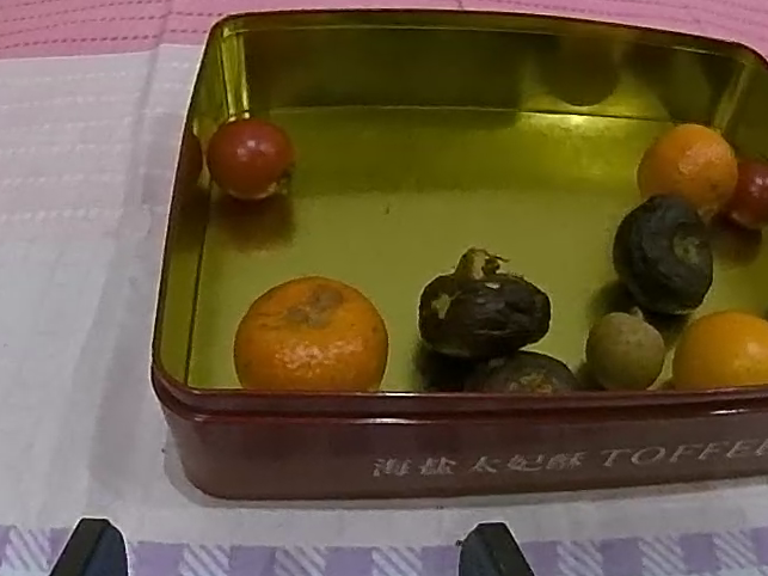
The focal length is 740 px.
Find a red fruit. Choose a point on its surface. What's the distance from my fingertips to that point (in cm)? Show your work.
Where the fingertips would meet: pixel (287, 536), depth ≈ 13.1 cm
Red fruit: pixel (249, 152), depth ≈ 24.9 cm
Forward = object depth − fingertip depth = 24.9 − 13.1 = 11.8 cm
Right of the fingertips ≈ -1.4 cm
Down from the fingertips ≈ -10.1 cm
Distance = √(forward² + right² + down²) = √(11.8² + (-1.4)² + (-10.1)²) = 15.6 cm
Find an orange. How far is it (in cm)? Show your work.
Position in the image: (308, 336)
Edge pixels: (235, 334), (386, 334)
Size in pixels = 386 − 235 = 151 px
Real size ≈ 4.0 cm
Depth = focal length × real size / size in pixels = 740 × 4.0 / 151 = 19.6 cm
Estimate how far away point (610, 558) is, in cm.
18.3
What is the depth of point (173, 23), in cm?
35.1
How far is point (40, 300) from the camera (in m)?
0.245
